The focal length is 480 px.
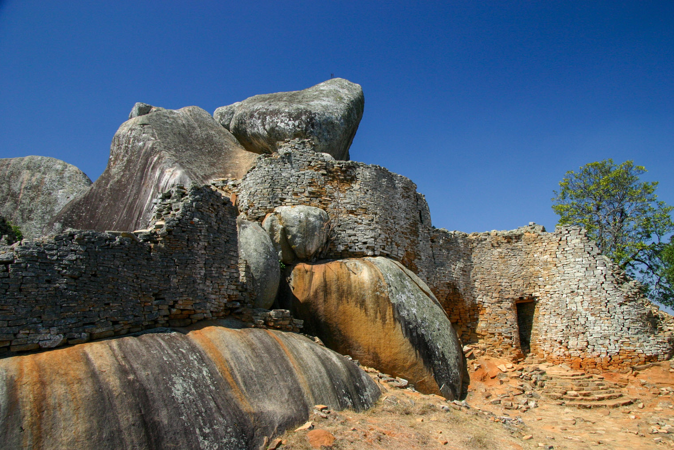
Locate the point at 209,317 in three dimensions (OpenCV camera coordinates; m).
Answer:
(-2.81, 2.04, 10.59)

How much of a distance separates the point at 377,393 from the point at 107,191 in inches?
507

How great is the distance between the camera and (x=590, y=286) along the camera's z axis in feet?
56.0

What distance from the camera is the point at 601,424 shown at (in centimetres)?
1312

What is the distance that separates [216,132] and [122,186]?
20.4 feet

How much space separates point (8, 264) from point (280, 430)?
5.25 metres

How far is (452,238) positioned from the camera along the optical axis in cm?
1908

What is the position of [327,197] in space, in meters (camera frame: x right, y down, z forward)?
(-0.33, -0.94, 16.45)

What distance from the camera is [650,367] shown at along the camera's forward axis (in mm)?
15711

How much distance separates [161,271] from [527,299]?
1387 cm

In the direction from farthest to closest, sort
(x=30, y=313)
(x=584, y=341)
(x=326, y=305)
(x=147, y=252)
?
(x=584, y=341), (x=326, y=305), (x=147, y=252), (x=30, y=313)

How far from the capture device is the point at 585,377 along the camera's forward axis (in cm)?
1595

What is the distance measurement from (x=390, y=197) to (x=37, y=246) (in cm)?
1185

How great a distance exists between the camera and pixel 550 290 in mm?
17859

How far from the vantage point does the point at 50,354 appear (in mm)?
7457

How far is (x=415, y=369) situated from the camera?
13.1 m

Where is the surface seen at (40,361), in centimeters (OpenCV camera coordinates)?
(-448, 205, 723)

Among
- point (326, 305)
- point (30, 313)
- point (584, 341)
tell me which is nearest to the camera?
point (30, 313)

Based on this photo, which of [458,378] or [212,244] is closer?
[212,244]

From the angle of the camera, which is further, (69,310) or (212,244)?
(212,244)

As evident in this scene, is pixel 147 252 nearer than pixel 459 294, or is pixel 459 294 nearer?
pixel 147 252

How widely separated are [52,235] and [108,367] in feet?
8.55

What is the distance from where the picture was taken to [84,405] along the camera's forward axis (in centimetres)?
684
